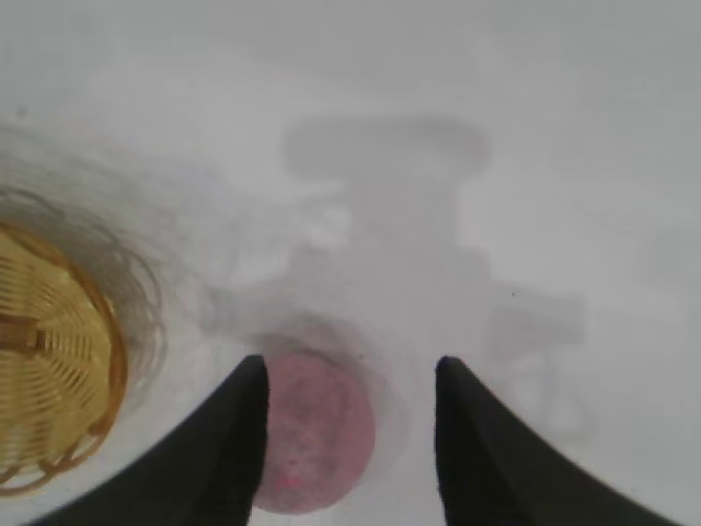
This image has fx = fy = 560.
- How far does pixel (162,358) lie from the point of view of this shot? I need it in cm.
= 24.8
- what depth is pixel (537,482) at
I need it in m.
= 0.076
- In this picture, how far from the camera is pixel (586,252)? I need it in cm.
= 23.2
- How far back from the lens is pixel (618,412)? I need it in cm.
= 24.1
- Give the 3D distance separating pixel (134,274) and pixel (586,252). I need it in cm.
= 19.1
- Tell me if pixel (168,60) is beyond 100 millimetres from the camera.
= yes
